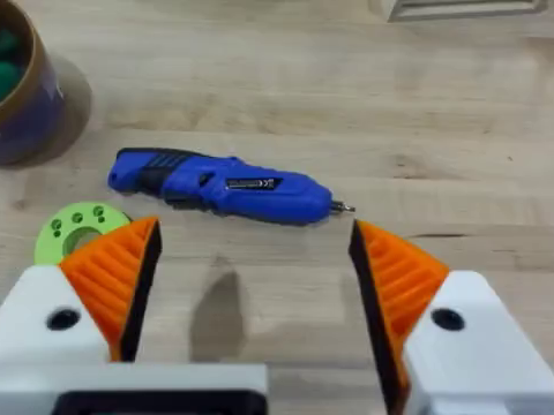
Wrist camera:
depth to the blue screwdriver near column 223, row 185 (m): 0.375
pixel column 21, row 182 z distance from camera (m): 0.401
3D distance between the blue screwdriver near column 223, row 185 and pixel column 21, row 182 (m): 0.206
